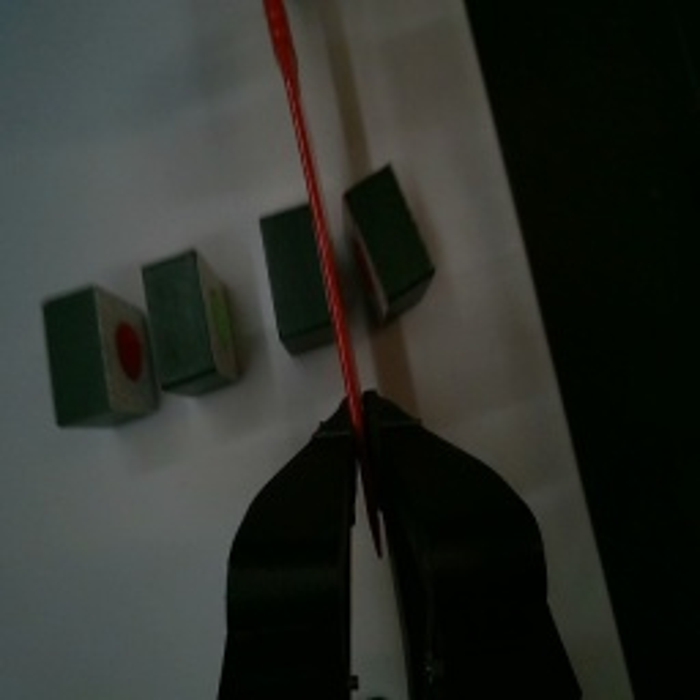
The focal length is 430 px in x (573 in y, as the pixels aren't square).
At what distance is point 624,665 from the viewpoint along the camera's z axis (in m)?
0.183

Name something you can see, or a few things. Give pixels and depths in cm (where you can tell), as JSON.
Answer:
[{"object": "white board", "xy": [165, 168], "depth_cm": 20.5}, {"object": "knife", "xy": [318, 195]}]

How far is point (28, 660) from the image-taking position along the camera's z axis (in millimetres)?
183

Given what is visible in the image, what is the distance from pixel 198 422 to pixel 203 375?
3.9cm

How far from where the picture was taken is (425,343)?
0.197 meters

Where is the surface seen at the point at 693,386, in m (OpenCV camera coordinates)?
(0.163, 0.012, 0.195)

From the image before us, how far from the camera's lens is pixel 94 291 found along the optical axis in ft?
0.517

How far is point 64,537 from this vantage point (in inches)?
7.39

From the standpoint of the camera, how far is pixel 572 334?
0.648 feet

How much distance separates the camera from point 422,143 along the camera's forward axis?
0.678ft

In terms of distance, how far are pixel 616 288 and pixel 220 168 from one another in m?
0.194

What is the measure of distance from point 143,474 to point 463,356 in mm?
151

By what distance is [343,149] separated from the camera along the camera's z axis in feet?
0.675

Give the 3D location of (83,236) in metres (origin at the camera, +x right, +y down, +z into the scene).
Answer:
(-0.124, -0.042, 0.201)

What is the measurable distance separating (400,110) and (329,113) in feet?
0.115
